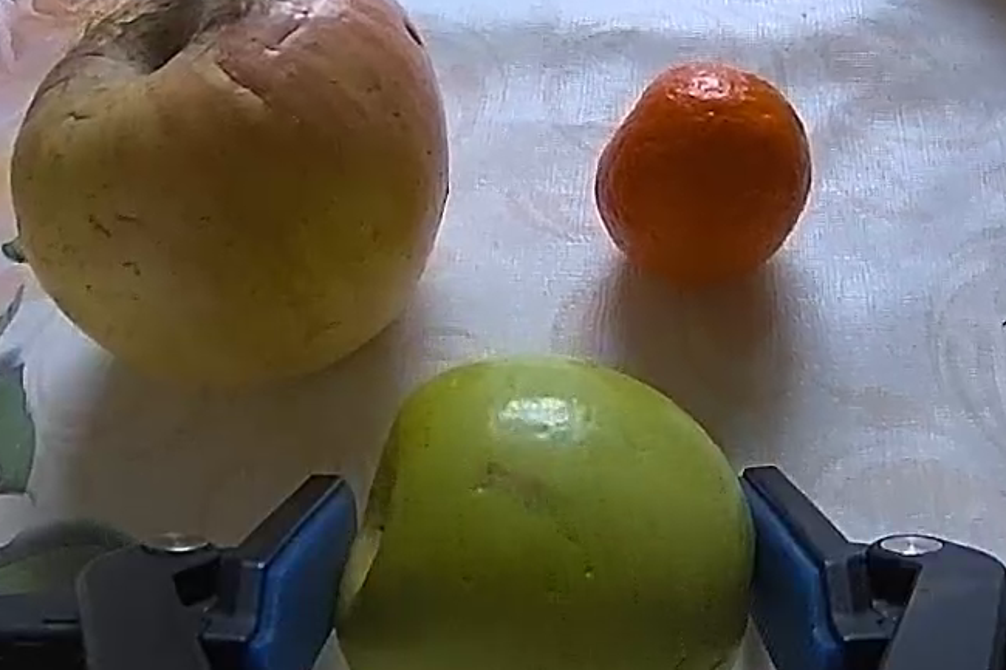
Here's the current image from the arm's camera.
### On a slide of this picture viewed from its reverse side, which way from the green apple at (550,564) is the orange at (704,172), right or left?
left

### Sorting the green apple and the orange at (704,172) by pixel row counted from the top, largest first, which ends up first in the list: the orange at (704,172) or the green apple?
the green apple

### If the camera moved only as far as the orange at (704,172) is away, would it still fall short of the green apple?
no

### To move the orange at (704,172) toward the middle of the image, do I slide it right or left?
left

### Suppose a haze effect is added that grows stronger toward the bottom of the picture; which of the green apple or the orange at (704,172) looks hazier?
the green apple

